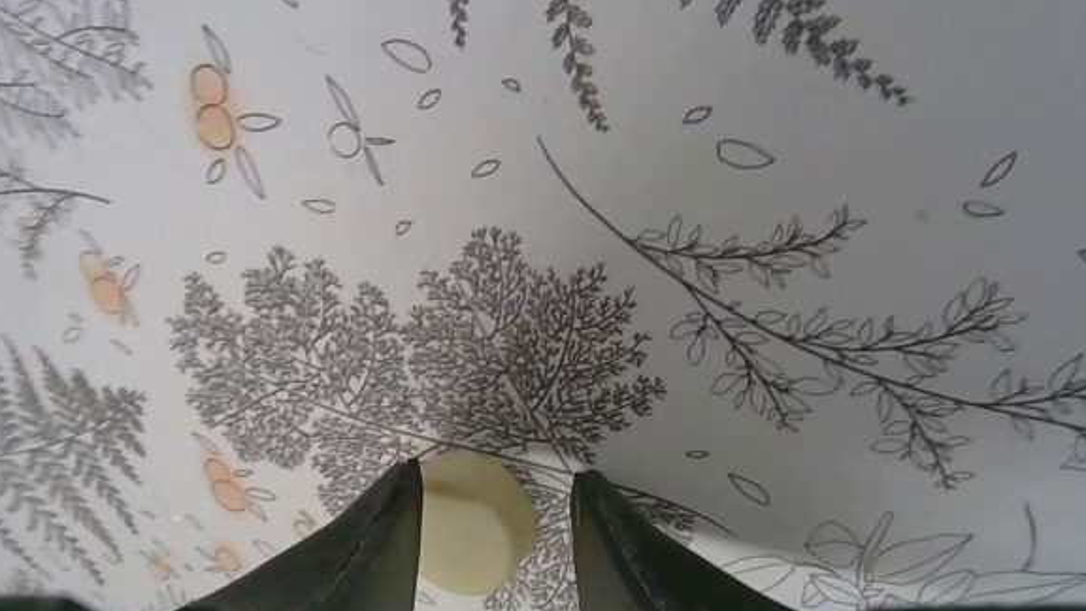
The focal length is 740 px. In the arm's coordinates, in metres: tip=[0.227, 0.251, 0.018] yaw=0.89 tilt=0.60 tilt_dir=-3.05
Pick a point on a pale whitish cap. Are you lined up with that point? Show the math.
Pale whitish cap: pixel (468, 525)
Where the gripper would land if lowered straight down: (506, 471)
Offset right in the image ≈ -0.006 m
Offset up in the image ≈ -0.010 m
Image right, in the arm's axes = (cos(yaw), sin(yaw)) = (cos(0.89), sin(0.89)) = (0.629, 0.777)
Image up, in the arm's axes = (-sin(yaw), cos(yaw)) = (-0.777, 0.629)
Move = offset right × image right + offset up × image up = -0.006 × (0.629, 0.777) + (-0.010) × (-0.777, 0.629) = (0.004, -0.011) m
Goal = tip + move = (0.227, 0.251) + (0.004, -0.011) = (0.231, 0.240) m
Length of the move = √(0.004² + (-0.011)²) = 0.012 m
Lined up (within 0.02 m)? 0.012 < 0.02, so yes
